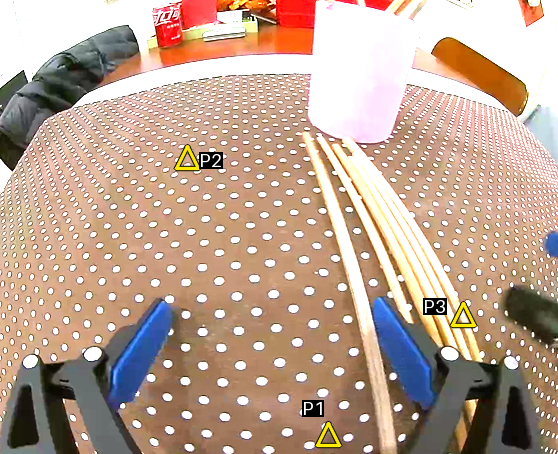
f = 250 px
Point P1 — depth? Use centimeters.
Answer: 8.0
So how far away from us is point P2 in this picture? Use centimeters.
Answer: 17.6
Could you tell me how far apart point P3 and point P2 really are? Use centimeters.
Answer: 20.9
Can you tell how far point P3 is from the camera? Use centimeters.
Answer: 10.6
